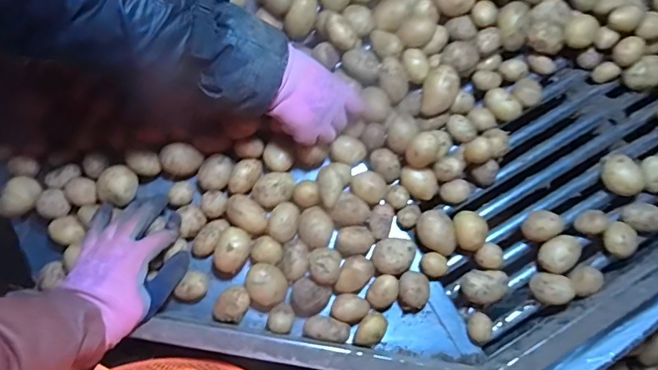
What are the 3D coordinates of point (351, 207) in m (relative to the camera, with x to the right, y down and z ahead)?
(0.027, 0.027, 0.542)

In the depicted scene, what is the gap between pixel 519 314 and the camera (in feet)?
1.820

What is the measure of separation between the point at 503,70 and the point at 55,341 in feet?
1.980

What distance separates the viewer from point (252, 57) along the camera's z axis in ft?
1.443

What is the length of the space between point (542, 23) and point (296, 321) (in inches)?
19.62

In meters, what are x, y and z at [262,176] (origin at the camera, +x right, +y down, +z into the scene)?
(-0.086, -0.011, 0.573)

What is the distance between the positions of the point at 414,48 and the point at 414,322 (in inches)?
14.06

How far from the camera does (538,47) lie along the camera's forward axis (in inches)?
23.20

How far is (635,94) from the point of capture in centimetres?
61.3

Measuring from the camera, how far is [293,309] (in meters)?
0.535

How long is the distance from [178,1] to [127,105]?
224 millimetres

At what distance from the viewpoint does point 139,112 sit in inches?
23.06

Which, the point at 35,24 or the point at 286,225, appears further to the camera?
the point at 286,225

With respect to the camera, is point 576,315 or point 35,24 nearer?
point 35,24

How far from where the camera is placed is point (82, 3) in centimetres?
36.6

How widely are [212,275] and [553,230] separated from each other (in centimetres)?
42.0

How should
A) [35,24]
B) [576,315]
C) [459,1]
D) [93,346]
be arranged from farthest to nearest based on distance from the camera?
[459,1] > [576,315] > [93,346] > [35,24]

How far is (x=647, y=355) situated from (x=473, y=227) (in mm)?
369

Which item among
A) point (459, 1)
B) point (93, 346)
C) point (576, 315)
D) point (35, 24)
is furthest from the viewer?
point (459, 1)

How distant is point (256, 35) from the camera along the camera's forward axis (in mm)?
443

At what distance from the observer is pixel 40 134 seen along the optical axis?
604mm

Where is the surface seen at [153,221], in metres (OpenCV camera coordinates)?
(-0.215, 0.045, 0.544)

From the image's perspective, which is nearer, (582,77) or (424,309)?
(424,309)
